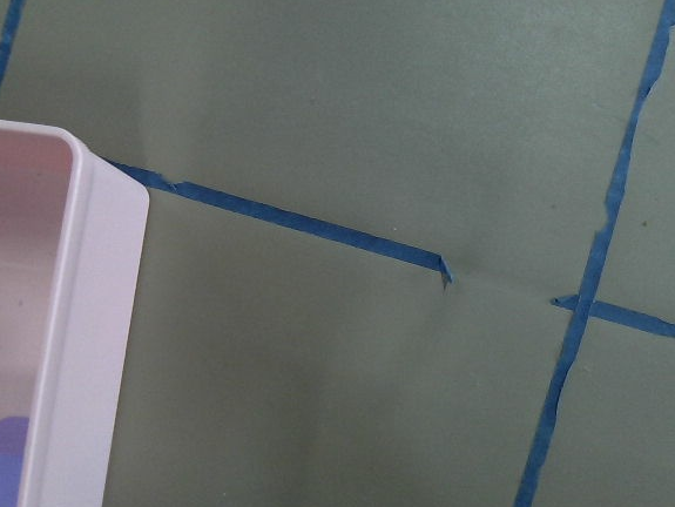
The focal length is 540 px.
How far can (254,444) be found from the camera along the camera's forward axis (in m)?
0.34

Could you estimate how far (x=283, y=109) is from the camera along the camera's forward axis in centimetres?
34.4

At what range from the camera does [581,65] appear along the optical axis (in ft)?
1.10

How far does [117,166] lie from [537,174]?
0.865ft

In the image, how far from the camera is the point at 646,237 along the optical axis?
33.0 cm

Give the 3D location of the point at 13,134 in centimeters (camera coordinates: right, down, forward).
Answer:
(-14.9, -5.5, 25.0)

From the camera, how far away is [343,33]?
34.4 centimetres

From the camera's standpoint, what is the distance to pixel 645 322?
0.33 m

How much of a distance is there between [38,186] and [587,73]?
0.35 meters

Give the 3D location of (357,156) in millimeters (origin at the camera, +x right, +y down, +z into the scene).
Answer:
(13, -61, 341)

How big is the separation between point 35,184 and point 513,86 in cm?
30.9

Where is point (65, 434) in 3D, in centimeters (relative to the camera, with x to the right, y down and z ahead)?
(-13.6, 9.1, 27.0)

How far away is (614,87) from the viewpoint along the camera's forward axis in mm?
334

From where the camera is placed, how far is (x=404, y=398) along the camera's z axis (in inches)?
13.17

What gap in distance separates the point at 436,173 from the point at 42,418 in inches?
9.79

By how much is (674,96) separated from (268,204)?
259mm

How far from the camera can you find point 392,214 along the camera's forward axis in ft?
1.11

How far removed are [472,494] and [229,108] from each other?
284mm
